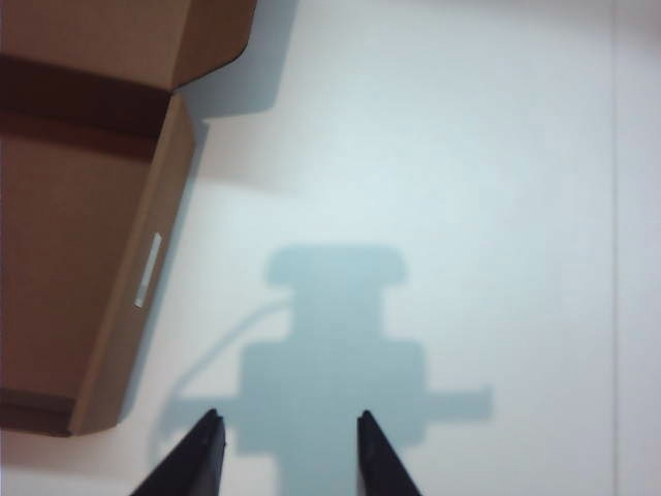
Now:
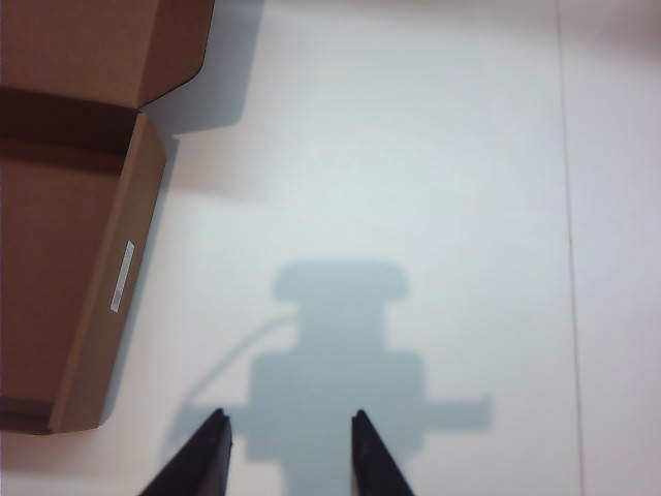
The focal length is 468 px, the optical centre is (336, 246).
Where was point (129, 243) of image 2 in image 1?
[157, 234]
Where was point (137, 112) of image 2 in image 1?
[171, 94]
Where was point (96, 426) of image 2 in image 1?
[113, 425]
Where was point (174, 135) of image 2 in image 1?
[204, 120]
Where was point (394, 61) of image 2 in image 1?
[437, 51]
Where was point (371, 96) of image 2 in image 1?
[412, 88]
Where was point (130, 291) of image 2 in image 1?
[154, 284]
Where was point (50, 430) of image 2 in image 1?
[69, 431]
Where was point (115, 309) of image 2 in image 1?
[139, 304]
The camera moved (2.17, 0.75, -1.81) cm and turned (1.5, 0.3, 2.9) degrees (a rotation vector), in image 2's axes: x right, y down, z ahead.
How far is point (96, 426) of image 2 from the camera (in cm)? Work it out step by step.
In image 1: (113, 425)
Lens distortion: small
With the camera's turn undone = (113, 425) rotated by (-1.5, -0.3, -2.9) degrees = (117, 451)
Disparity in y = 451 - 426 = 25 px
Pixels from centre = 451 - 246 = 205 px
Depth = (focal length · move down - pixels from centre · move ahead) / disparity = (468 · 0.75 - 205 · (-1.81)) / 25 = (351 - (-371.05)) / 25 = 722.05 / 25 = 28.9 cm
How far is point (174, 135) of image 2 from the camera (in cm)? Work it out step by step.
In image 1: (204, 120)
Lens distortion: small
With the camera's turn undone = (204, 120) rotated by (-1.5, -0.3, -2.9) degrees = (196, 140)
Disparity in x = 196 - 174 = 22 px
Pixels from centre = 196 - 336 = -140 px
Depth = (focal length · move right - pixels from centre · move ahead) / disparity = (468 · 2.17 - (-140) · (-1.81)) / 22 = (1015.56 - 253.4) / 22 = 762.16 / 22 = 34.6 cm
